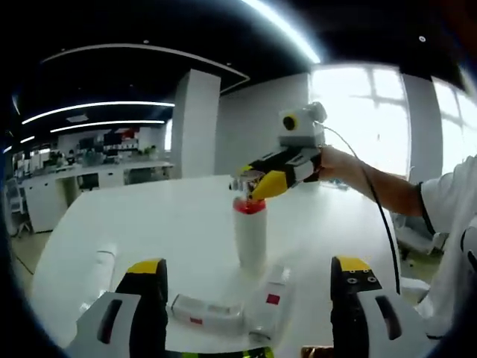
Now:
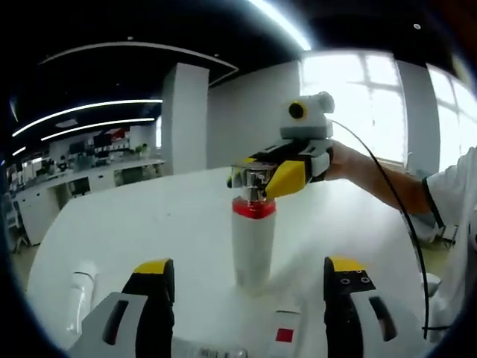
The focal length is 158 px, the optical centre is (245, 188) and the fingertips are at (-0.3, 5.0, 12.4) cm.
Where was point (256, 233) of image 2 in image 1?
[250, 227]
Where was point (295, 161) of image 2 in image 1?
[278, 171]
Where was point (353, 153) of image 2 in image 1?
[346, 156]
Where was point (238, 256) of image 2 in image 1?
[238, 246]
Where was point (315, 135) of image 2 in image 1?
[307, 143]
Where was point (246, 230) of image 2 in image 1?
[243, 224]
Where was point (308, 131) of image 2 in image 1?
[301, 140]
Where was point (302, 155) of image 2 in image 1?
[288, 164]
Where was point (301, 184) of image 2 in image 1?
[283, 189]
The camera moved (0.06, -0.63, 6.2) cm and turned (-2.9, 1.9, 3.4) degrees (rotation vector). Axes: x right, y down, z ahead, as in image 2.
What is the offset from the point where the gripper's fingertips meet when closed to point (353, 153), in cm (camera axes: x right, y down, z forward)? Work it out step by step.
Match in image 1: (346, 156)
Lens distortion: too large to triangulate
Depth ≈ 21.0 cm
Right of the camera ≈ 17.7 cm
Down from the camera ≈ -5.7 cm
Offset = (right, down, depth) − fingertips = (17.7, -5.7, 21.0) − (-0.3, 5.0, 12.4) = (18.0, -10.7, 8.6) cm
If I closed now, would that point be between the fingertips? no
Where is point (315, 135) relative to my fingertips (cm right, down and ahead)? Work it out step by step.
Match in image 1: (307, 143)
Lens distortion: too large to triangulate
Depth ≈ 19.8 cm
Right of the camera ≈ 9.9 cm
Down from the camera ≈ -7.4 cm
Offset = (right, down, depth) − fingertips = (9.9, -7.4, 19.8) − (-0.3, 5.0, 12.4) = (10.2, -12.4, 7.4) cm
If I closed now, would that point be between the fingertips? no
